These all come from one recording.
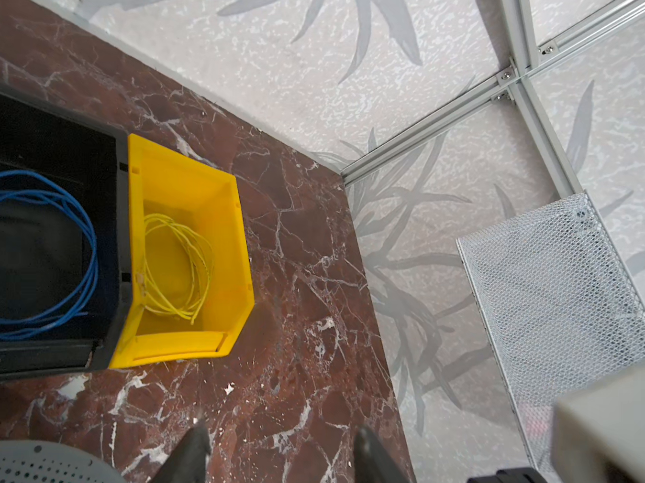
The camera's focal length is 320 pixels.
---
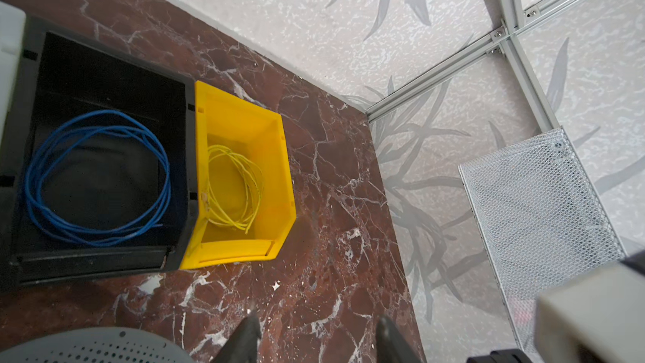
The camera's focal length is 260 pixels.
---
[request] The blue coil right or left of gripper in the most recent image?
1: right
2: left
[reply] 2
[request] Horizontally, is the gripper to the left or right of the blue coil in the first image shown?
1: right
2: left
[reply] 1
